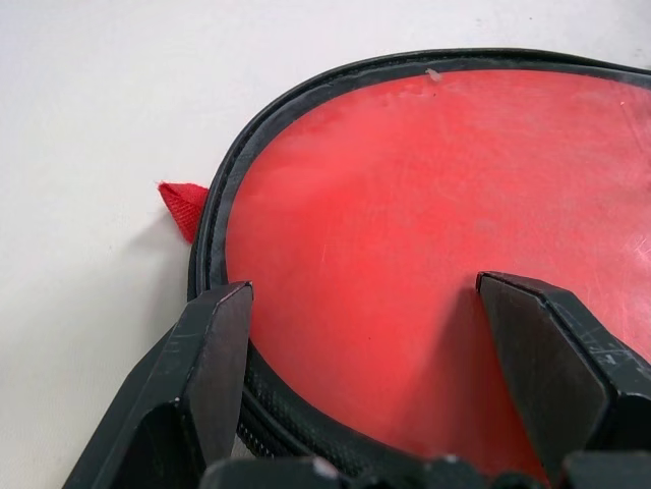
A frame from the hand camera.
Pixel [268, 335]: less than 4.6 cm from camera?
nope

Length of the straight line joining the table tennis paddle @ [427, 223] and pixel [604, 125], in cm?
8.1 cm

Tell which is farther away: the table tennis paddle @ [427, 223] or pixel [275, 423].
the table tennis paddle @ [427, 223]

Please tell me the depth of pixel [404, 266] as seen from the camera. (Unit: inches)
4.4 in

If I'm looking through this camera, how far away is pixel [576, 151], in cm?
13.6 cm

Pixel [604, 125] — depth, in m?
0.142 m

